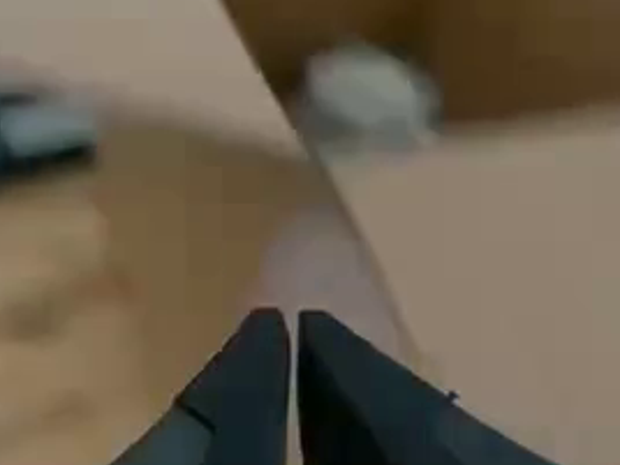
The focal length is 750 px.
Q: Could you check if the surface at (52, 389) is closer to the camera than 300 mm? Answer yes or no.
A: No
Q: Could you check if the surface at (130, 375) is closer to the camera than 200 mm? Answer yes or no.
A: No
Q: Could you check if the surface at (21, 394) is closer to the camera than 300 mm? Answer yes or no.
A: No
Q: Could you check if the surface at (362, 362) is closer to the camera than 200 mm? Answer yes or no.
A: Yes
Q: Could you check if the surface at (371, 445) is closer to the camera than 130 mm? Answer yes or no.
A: Yes
